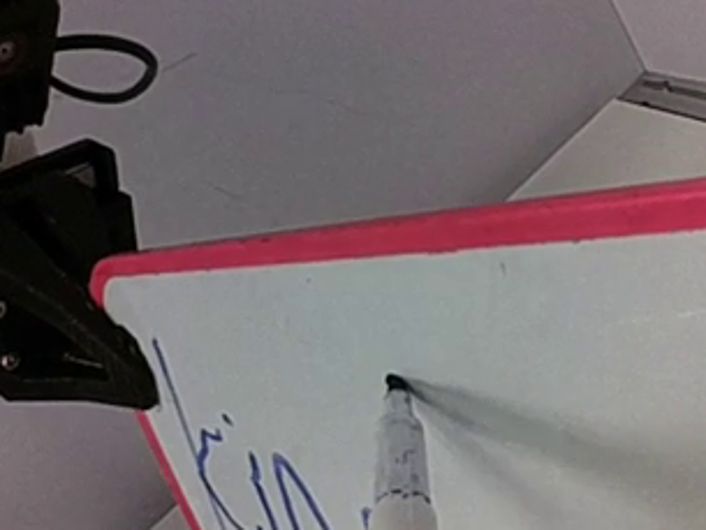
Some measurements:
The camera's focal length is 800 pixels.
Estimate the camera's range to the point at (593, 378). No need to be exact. 11 cm, roughly.
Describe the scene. A white board with a pinkish-red border has some blue handwriting near its left side. A pen with a dark tip points up from the bottom of the view, with a shadow stretching to its right. A black mechanical part with a looped cable is at the left, against plain grey surfaces.
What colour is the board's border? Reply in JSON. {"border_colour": "pinkish red"}
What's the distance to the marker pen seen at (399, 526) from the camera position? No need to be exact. I'd say 11 cm.
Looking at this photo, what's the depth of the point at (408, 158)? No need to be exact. 65 cm from the camera.
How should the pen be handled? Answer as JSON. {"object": "pen", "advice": "Hold it firmly by the barrel, avoid touching the tip, and press only lightly when writing."}
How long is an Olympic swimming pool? An Olympic swimming pool is 50 metres long.
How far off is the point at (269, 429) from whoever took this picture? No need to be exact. 18 cm or so.
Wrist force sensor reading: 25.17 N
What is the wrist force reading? The wrist force sensor reads 25.17 N.
